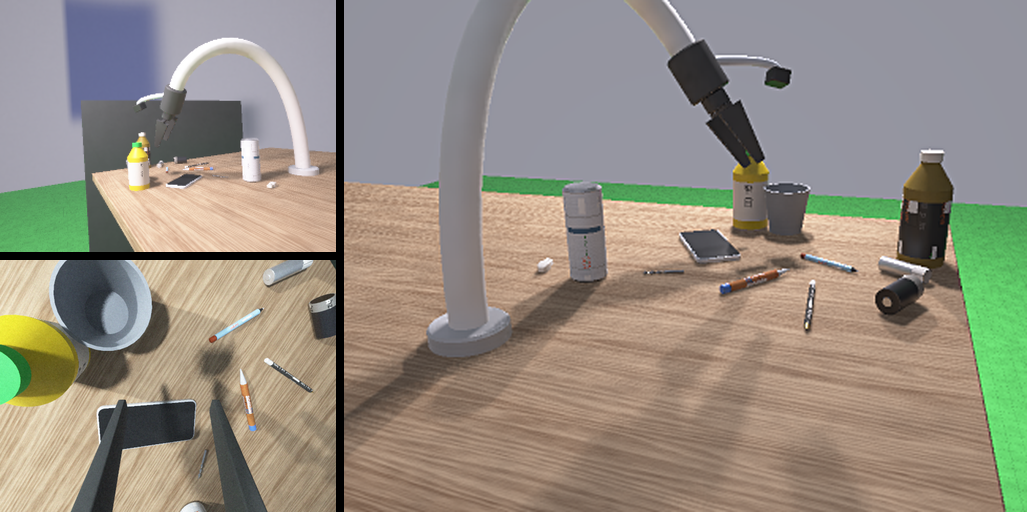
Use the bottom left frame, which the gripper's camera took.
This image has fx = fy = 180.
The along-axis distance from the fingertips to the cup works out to 13.6cm.
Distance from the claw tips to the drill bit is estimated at 23.4cm.
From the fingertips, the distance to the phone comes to 14.4cm.
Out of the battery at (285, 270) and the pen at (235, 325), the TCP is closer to the pen.
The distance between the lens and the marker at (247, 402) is 30.2cm.
